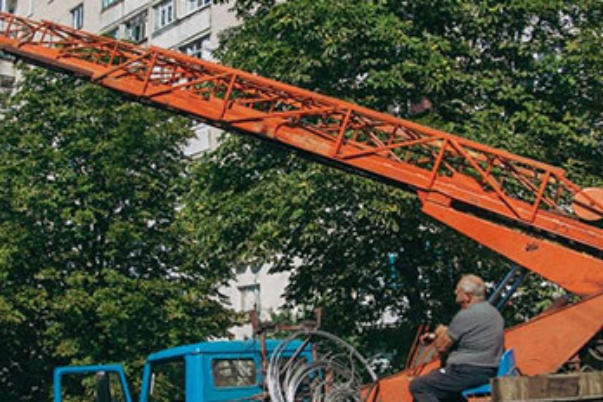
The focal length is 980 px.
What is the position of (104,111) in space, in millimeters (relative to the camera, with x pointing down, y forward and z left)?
(-2378, 25958, 5245)

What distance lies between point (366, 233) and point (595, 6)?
17.2ft

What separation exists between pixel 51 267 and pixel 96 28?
24.5 metres

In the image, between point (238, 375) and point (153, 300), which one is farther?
point (153, 300)

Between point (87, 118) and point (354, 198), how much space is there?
13259 millimetres

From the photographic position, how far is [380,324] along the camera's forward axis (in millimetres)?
16744

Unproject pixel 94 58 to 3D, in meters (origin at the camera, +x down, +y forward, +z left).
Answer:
(-1.78, 12.10, 2.58)

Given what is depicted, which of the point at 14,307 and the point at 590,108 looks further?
the point at 14,307

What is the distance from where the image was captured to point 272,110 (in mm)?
11458

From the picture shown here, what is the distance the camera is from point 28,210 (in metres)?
24.1

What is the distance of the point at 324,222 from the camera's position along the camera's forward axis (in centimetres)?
1516

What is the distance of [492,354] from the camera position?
816cm

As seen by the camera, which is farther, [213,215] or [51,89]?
[51,89]

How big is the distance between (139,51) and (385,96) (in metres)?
4.92

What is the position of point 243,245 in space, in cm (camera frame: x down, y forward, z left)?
(72, 1587, 94)

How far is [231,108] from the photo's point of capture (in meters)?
11.1

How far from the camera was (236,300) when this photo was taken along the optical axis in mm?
36185

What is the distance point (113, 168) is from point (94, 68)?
13.5 meters

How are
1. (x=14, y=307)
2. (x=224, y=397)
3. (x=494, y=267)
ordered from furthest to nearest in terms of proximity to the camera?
(x=14, y=307) → (x=494, y=267) → (x=224, y=397)

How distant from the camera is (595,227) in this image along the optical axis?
9579mm

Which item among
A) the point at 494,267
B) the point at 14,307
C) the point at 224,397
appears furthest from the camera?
the point at 14,307

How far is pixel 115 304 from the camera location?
75.7ft

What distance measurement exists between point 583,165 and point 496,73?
76.6 inches
